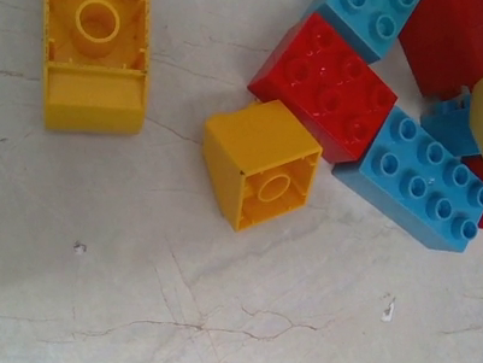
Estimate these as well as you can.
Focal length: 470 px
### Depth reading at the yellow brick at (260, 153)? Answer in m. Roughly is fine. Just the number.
0.16

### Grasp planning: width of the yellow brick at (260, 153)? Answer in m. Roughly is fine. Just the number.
0.04

